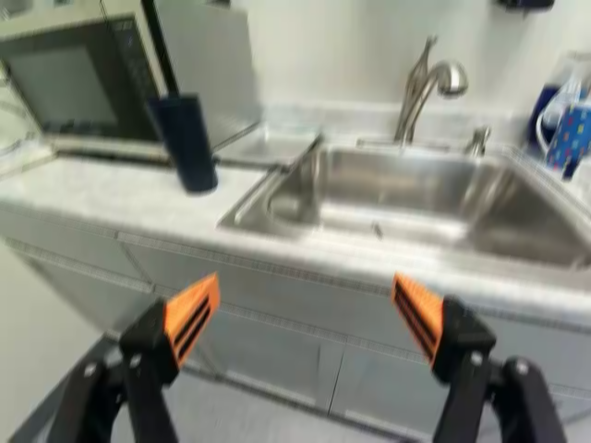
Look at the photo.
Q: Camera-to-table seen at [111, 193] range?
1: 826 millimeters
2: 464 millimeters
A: 2: 464 millimeters
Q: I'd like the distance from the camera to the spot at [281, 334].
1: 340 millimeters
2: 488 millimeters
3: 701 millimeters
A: 2: 488 millimeters
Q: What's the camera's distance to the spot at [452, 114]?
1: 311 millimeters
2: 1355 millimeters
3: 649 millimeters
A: 3: 649 millimeters
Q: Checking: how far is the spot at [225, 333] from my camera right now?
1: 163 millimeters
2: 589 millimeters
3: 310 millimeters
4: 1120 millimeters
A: 2: 589 millimeters
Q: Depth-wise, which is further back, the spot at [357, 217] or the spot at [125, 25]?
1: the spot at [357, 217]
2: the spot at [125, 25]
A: 1: the spot at [357, 217]
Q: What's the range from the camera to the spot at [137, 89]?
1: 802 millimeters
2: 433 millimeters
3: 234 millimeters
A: 2: 433 millimeters
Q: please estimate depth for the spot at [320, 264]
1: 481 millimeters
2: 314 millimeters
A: 2: 314 millimeters
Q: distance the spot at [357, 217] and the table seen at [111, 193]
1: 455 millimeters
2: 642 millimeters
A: 2: 642 millimeters
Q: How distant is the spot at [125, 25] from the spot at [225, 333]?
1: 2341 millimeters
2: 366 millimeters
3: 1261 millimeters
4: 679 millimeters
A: 4: 679 millimeters
